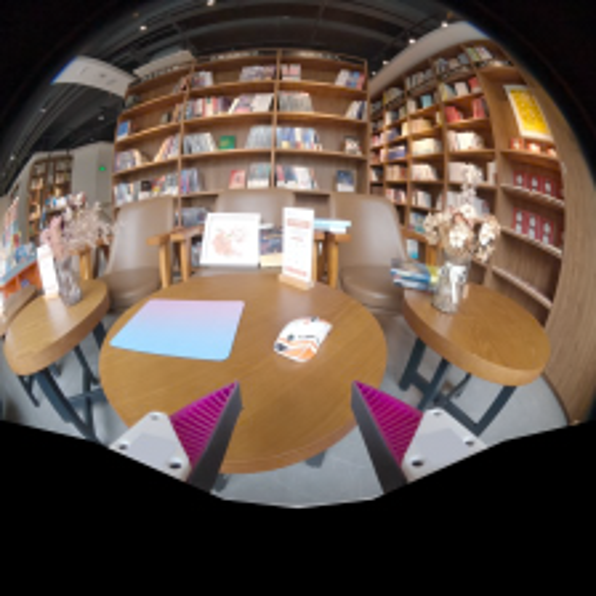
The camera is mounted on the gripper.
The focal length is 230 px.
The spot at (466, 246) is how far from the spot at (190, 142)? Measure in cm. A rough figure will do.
about 217 cm

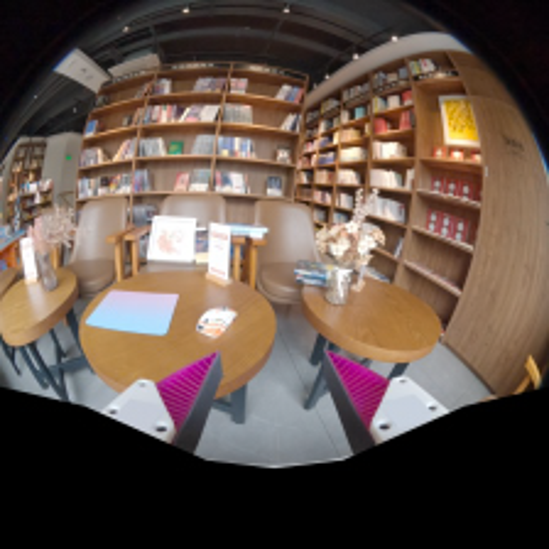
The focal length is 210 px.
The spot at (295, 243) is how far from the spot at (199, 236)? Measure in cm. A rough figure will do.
about 63 cm

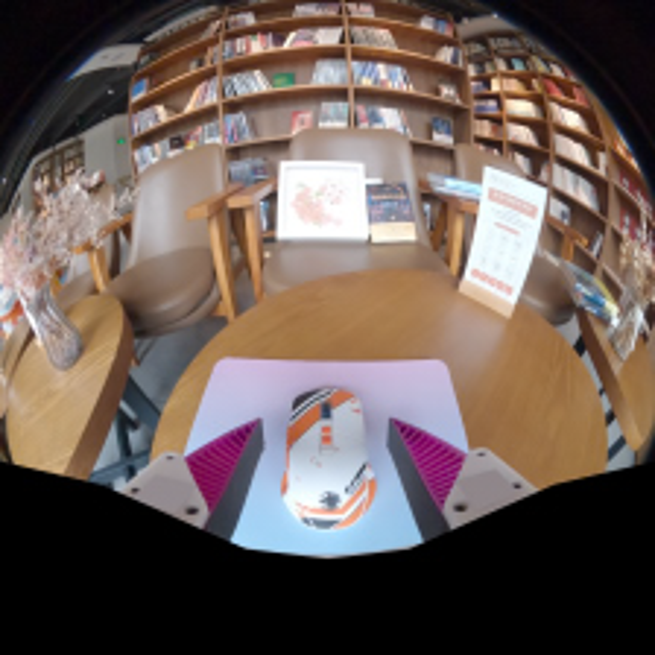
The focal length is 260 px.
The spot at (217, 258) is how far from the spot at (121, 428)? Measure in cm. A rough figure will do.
about 64 cm

